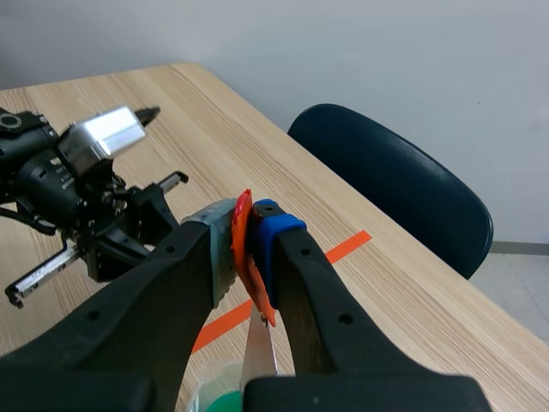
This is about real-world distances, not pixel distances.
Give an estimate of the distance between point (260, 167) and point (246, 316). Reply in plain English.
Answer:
A straight line from point (260, 167) to point (246, 316) would be 28.7 cm long.
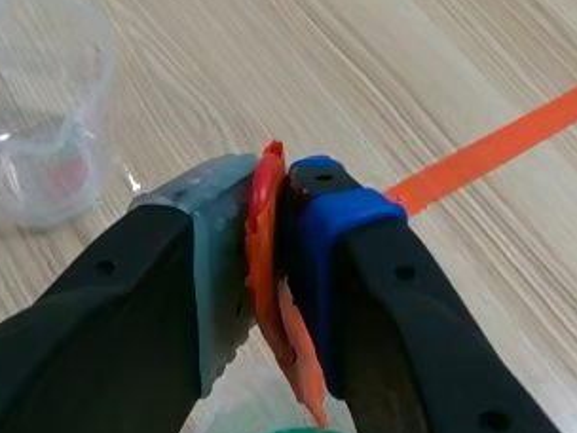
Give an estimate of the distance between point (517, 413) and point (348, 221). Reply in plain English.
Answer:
A straight line from point (517, 413) to point (348, 221) would be 4.2 cm long.
